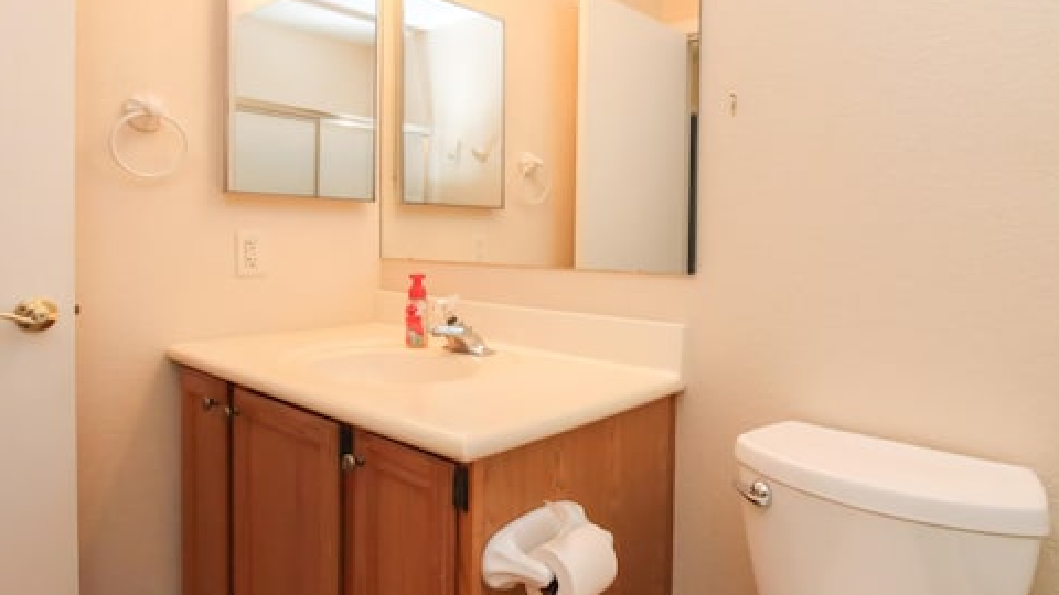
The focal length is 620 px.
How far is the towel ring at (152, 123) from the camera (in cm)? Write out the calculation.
Edge pixels: (146, 95), (146, 180)
Actual span ≈ 19.0 cm
Span in the image = 180 - 95 = 85 px
Distance = focal length · actual span / span in the image = 620 · 19.0 / 85 = 138.6 cm
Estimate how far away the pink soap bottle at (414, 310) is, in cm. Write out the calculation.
Edge pixels: (416, 273), (416, 348)
Actual span ≈ 18.5 cm
Span in the image = 348 - 273 = 75 px
Distance = focal length · actual span / span in the image = 620 · 18.5 / 75 = 152.9 cm
